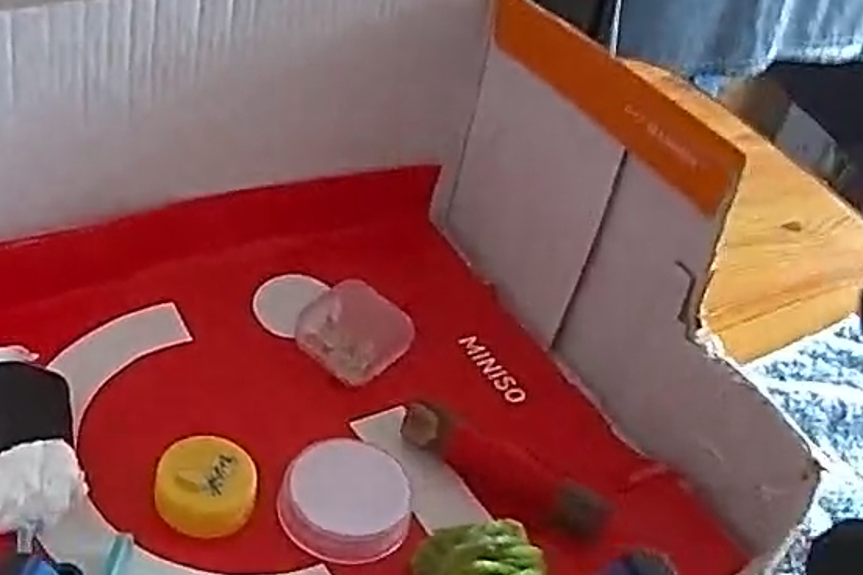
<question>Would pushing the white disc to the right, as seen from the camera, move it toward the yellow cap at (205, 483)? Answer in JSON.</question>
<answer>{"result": "no"}</answer>
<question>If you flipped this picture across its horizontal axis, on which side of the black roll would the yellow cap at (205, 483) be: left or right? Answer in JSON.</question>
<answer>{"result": "right"}</answer>
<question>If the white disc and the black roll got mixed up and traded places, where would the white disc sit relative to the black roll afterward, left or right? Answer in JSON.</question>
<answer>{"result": "left"}</answer>
